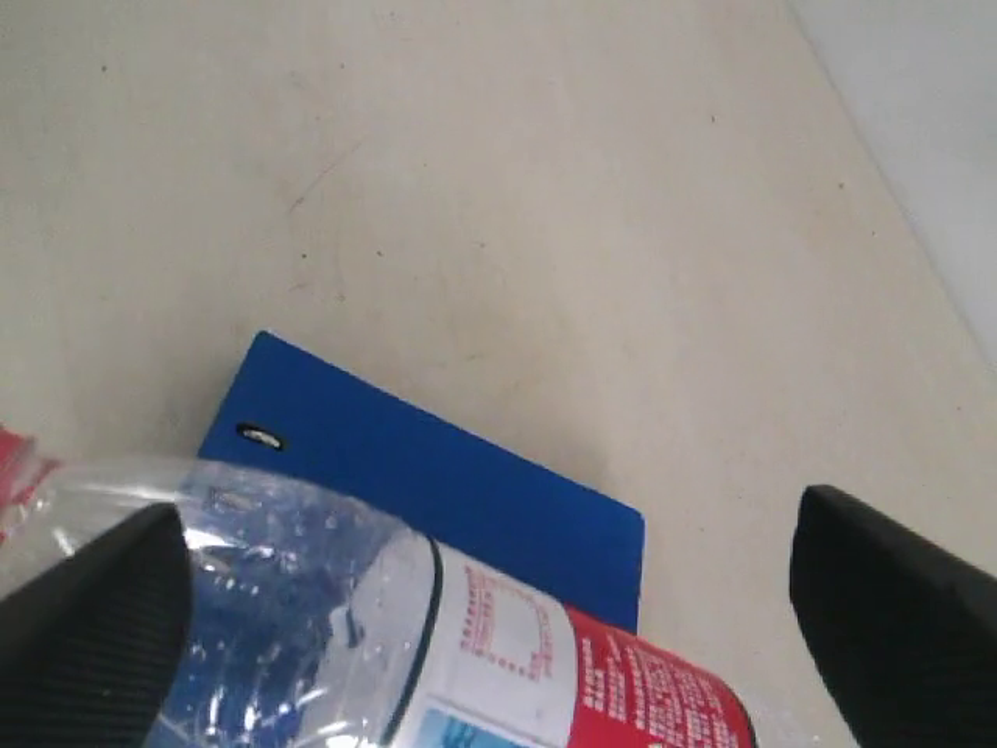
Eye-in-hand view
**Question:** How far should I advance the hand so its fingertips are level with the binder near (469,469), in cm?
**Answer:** 11.7 centimetres

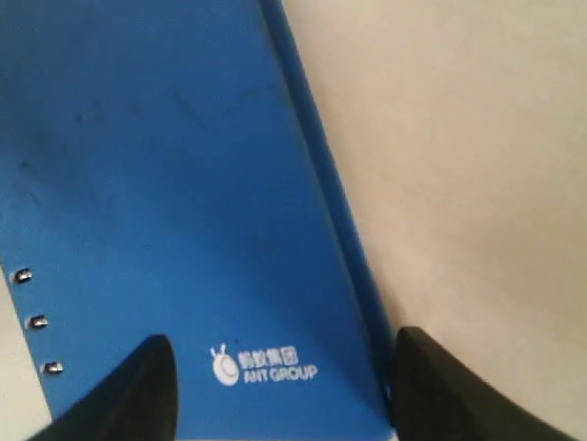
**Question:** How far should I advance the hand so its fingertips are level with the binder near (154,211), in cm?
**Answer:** 4.1 centimetres

